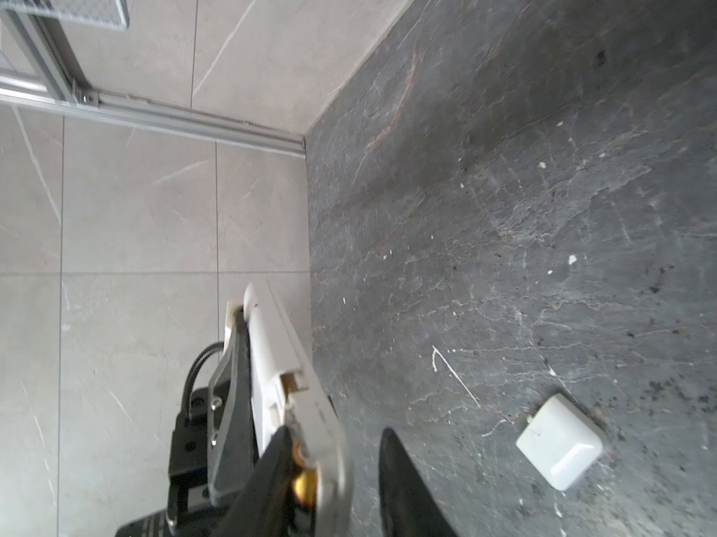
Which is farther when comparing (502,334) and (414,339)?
(414,339)

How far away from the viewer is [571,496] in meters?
0.222

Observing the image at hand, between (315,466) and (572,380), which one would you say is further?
(572,380)

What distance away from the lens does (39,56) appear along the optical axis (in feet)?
1.246

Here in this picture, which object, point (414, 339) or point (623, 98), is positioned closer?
point (623, 98)

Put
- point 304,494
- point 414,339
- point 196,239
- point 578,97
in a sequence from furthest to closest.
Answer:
point 196,239 → point 414,339 → point 578,97 → point 304,494

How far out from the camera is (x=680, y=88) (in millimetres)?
177

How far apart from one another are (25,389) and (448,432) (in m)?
0.642

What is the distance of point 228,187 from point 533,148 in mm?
576

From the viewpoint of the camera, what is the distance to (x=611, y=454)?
0.203 m

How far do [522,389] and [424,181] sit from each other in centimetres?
21.2

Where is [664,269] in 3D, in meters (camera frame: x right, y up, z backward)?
(0.171, 0.000, -0.182)

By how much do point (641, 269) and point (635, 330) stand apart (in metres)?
0.034

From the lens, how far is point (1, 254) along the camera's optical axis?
1.451 feet

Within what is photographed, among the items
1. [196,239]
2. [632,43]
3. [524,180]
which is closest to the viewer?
[632,43]

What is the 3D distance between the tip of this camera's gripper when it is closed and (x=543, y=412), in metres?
0.196

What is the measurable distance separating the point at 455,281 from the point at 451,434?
5.70 inches

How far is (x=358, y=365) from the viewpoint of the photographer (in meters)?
0.466

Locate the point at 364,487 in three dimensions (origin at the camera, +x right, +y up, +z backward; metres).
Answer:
(0.008, -0.306, -0.448)

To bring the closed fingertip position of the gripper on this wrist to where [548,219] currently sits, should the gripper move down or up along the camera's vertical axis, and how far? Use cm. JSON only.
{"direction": "up", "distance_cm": 8.5}

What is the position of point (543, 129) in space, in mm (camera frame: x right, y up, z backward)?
(137, 98, -236)

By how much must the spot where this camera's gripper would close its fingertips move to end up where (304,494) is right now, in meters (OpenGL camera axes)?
(-0.005, 0.000, 0.022)

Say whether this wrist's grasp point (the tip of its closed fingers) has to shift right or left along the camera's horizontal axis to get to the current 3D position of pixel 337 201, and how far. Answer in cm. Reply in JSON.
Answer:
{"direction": "left", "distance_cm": 3.1}

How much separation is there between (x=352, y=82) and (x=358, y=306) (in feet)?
1.084

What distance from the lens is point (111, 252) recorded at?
1.696 feet

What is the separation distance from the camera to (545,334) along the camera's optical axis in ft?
0.773

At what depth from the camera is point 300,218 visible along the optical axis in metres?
0.712
